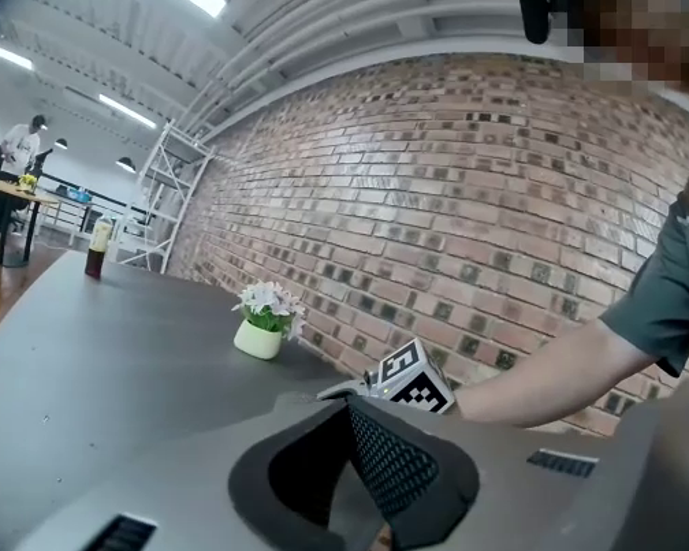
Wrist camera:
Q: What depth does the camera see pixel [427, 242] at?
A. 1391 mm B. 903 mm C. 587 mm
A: C
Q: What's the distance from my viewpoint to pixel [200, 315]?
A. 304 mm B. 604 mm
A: B
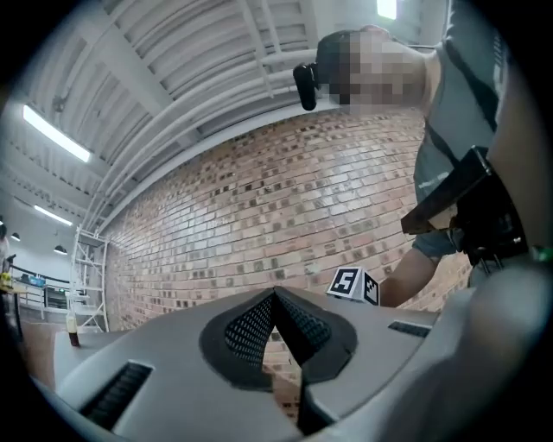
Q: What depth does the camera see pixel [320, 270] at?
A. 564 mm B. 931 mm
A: A
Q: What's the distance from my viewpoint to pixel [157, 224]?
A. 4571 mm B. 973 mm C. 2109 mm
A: B
